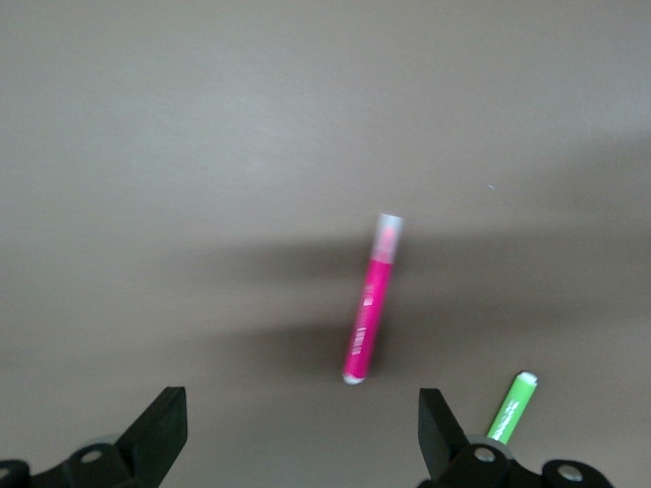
viewer distance to the lime-green marker seen at (511, 406)	0.322 metres
3D dist the spot at (618, 174) to the lime-green marker seen at (511, 406)	0.205 metres
depth reading for the spot at (389, 240)	0.299 metres
sensor-to-spot at (618, 174) distance	0.309 metres
the spot at (355, 452) depth	0.328 metres
distance camera to the spot at (382, 203)	0.298 metres
